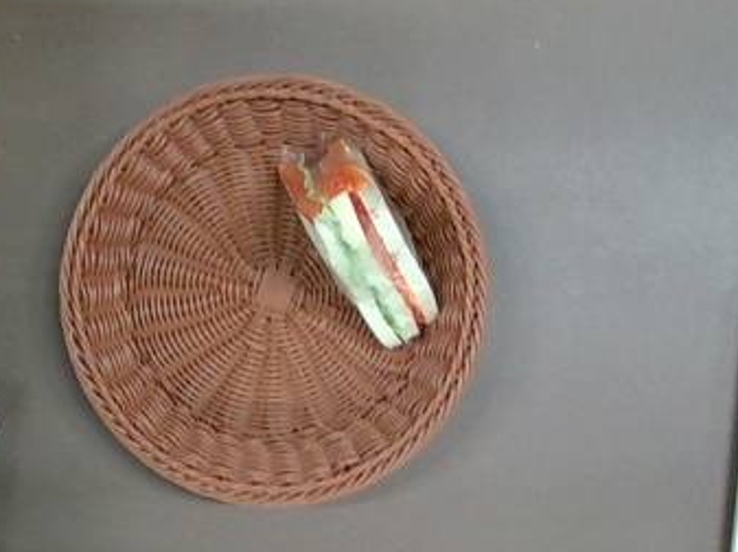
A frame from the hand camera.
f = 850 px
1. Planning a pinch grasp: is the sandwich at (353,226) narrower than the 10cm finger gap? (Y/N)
Y.
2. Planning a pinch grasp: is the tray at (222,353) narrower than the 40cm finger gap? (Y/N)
Y.
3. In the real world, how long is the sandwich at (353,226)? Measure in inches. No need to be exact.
6in.
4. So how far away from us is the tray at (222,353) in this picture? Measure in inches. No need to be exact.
24in.
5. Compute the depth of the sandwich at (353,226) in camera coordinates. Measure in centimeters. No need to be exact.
54cm.
